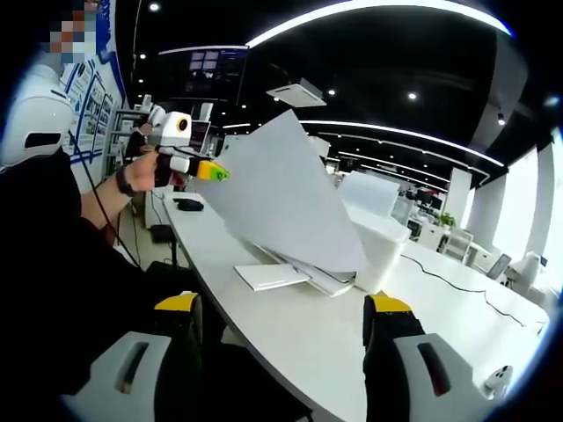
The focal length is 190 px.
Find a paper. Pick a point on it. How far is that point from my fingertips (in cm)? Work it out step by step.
Where the fingertips would meet: pixel (297, 289), depth ≈ 12.8 cm
Paper: pixel (280, 202), depth ≈ 27.3 cm
Ahead = object depth - fingertip depth = 27.3 - 12.8 = 14.5 cm
Right of the fingertips ≈ -1.4 cm
Down from the fingertips ≈ -7.2 cm
Straight-line distance = √(ahead² + right² + down²) = √(14.5² + (-1.4)² + (-7.2)²) = 16.2 cm
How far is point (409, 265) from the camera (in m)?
0.562
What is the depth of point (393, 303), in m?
0.083
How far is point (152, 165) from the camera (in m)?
0.260
